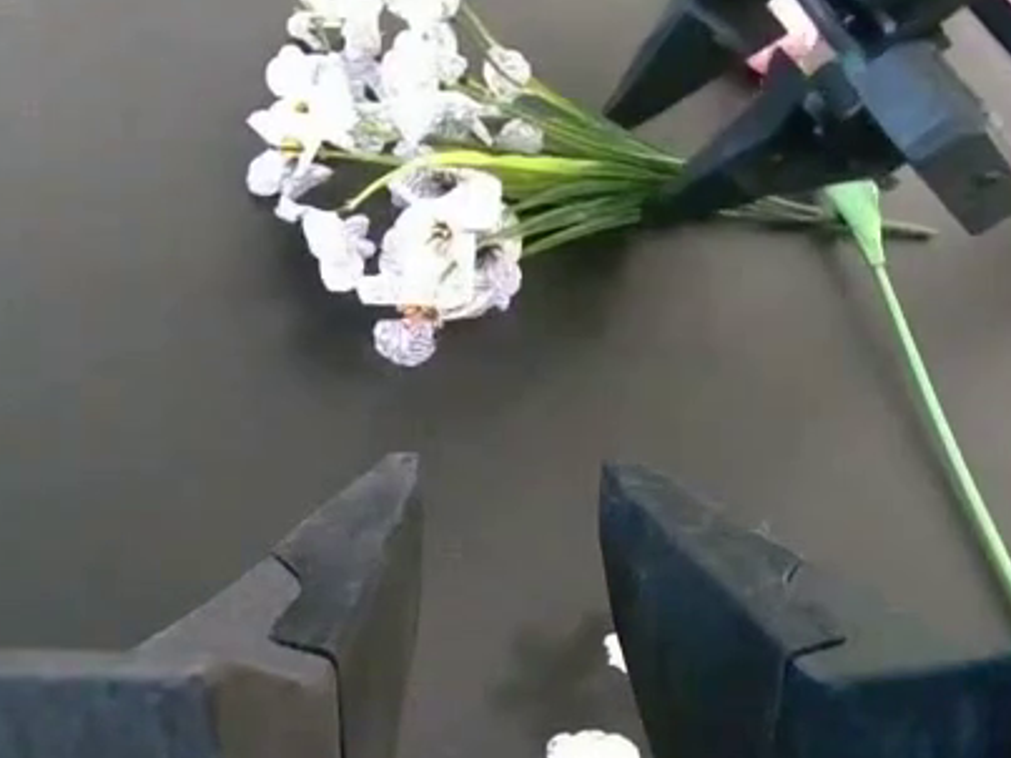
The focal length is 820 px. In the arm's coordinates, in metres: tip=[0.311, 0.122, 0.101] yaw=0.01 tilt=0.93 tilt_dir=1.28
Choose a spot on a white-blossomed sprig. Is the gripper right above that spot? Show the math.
White-blossomed sprig: pixel (518, 176)
Going straight down, the gripper lands at: (325, 648)
Error right in the image ≈ 0.044 m
Error up in the image ≈ 0.140 m
Image right, in the arm's axes = (cos(yaw), sin(yaw)) = (cos(0.01), sin(0.01)) = (1.000, 0.010)
Image up, in the arm's axes = (-sin(yaw), cos(yaw)) = (-0.010, 1.000)
Move = error right * image right + error up * image up = 0.044 * (1.000, 0.010) + 0.140 * (-0.010, 1.000) = (0.043, 0.140) m
Target = tip + move = (0.311, 0.122) + (0.043, 0.140) = (0.354, 0.262) m
Distance to move = sqrt(0.043^2 + 0.140^2) = 0.146 m
Lined up (within 0.02 m)? 0.146 >= 0.02, so no
